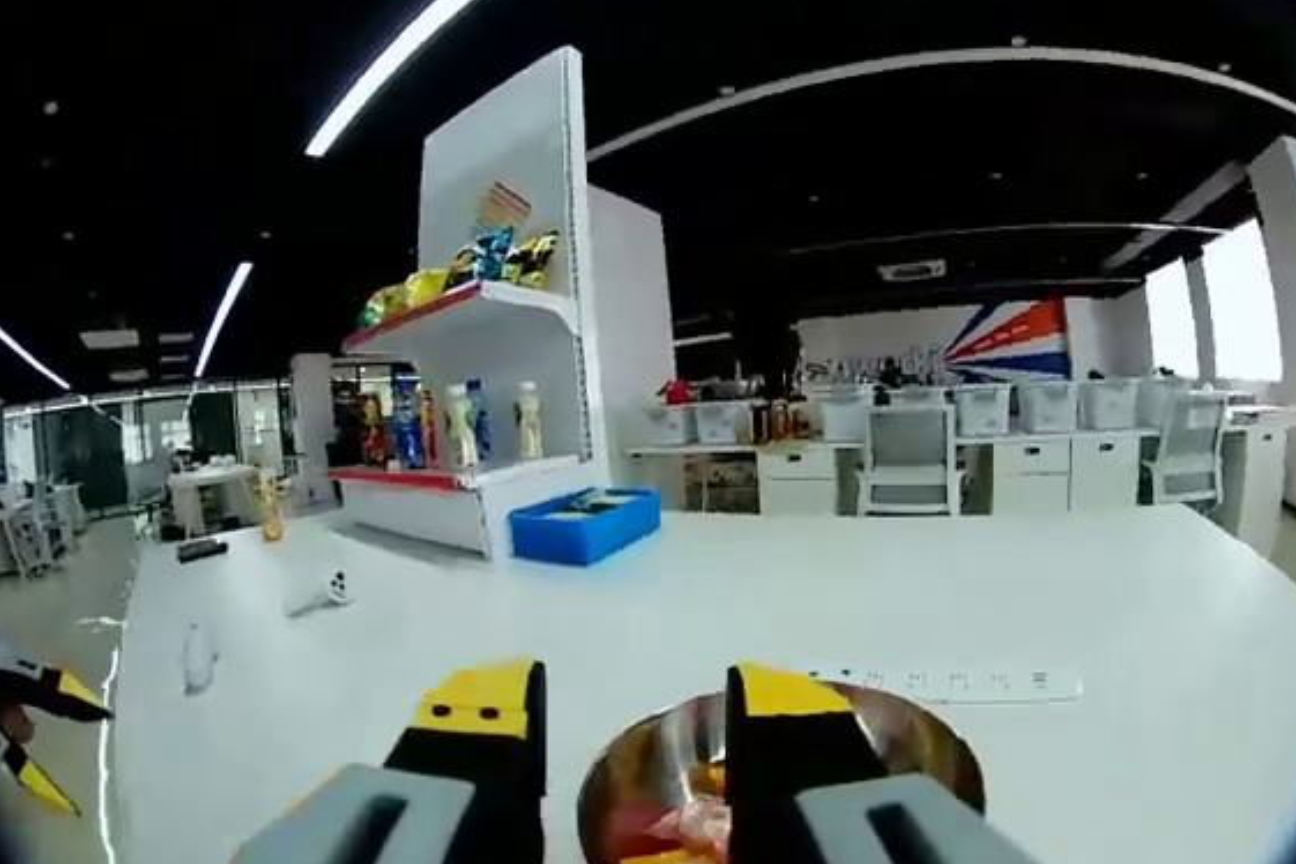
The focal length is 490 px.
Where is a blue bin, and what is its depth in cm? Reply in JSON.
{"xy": [585, 539], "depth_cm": 82.5}
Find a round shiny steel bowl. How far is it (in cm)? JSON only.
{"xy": [641, 775], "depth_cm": 22.9}
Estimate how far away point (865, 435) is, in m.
2.099
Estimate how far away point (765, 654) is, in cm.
47.1
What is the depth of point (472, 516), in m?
0.885
